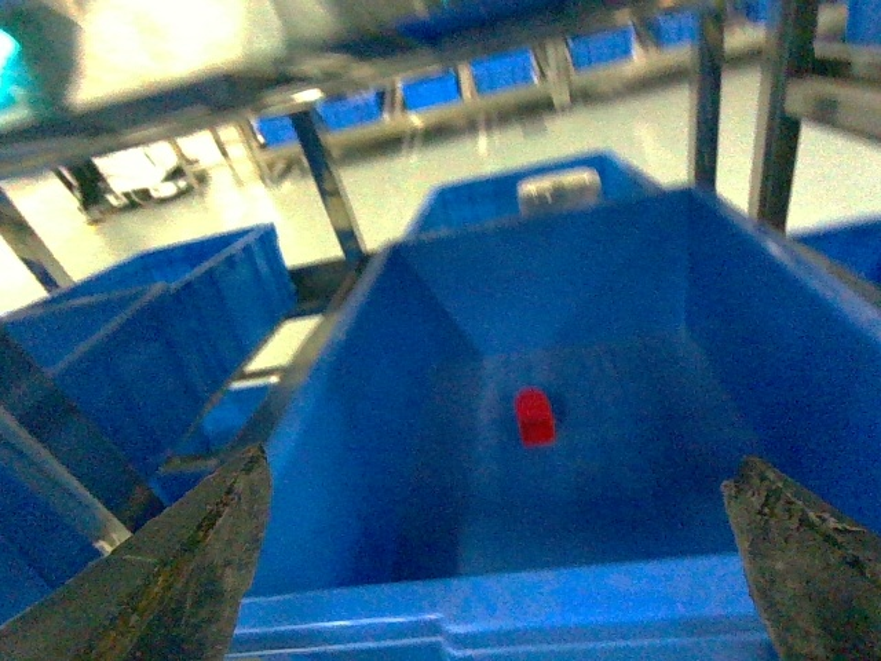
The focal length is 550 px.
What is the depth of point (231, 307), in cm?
88.1
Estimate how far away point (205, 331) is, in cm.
80.0
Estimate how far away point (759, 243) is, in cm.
42.5
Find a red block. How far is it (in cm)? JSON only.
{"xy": [536, 416], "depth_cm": 52.2}
